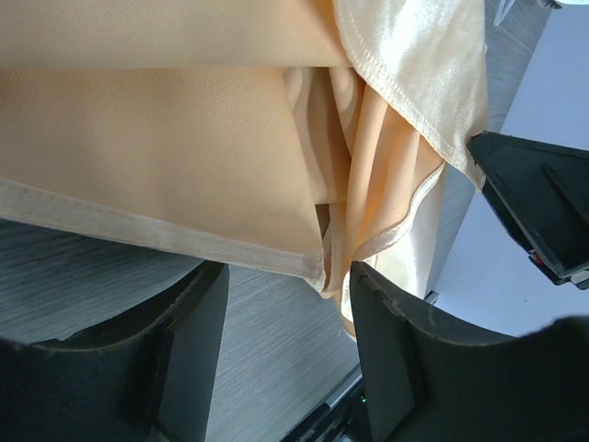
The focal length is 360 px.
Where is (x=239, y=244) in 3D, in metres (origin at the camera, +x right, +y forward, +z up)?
(-0.020, 0.131, -0.008)

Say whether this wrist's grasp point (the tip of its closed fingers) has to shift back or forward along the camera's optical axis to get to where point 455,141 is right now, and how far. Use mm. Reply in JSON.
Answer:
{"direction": "forward", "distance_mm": 30}

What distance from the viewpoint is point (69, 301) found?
11.5cm

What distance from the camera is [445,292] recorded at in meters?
0.685

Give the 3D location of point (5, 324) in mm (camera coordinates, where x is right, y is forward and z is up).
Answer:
(-83, 103, -29)

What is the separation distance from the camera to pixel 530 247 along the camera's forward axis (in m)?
0.228

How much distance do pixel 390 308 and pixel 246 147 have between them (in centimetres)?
6.9

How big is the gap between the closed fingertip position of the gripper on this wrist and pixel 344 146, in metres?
0.060

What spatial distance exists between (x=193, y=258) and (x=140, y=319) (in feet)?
0.221

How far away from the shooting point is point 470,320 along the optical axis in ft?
2.214

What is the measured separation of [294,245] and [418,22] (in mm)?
95

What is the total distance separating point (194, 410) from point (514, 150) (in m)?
0.183

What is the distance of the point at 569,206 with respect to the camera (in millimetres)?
175

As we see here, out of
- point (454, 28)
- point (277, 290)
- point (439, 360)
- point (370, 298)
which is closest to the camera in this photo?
point (439, 360)

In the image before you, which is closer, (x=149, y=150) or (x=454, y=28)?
(x=149, y=150)

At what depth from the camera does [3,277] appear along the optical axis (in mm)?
97

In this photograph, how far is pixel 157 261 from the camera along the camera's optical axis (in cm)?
13.7

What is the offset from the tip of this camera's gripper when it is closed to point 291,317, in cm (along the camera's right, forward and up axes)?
(0.1, 9.6, -4.6)

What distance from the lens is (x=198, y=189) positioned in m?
0.118

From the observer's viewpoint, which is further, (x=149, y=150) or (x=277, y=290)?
(x=277, y=290)

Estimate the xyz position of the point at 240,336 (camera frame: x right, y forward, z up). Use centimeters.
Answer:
(-3.1, 20.4, -6.4)

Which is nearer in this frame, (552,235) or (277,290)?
(552,235)

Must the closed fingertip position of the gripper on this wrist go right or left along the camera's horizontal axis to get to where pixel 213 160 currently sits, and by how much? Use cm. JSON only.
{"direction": "left", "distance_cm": 2.3}

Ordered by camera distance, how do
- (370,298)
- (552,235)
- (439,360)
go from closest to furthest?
(439,360)
(370,298)
(552,235)

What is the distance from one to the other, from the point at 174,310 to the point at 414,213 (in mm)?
119

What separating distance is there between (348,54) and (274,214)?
6.0 centimetres

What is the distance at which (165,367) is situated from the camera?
0.078 meters
